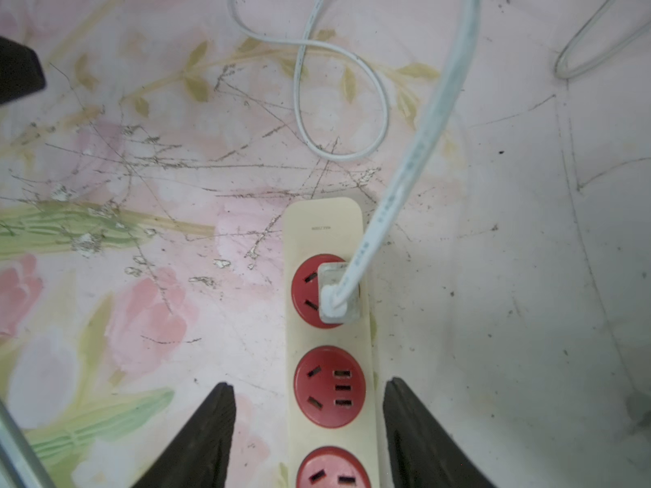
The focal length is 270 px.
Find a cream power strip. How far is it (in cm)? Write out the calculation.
Pixel: (333, 441)
Opposite edges: (287, 346), (370, 342)
Apparent size = √((370 - 287)² + (346 - 342)²) = 83 px
Physical size ≈ 4.5 cm
Depth = focal length · physical size / apparent size = 270 · 4.5 / 83 = 14.6 cm
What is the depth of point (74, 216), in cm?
22.2
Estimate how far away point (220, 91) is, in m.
0.213
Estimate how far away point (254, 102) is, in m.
0.206
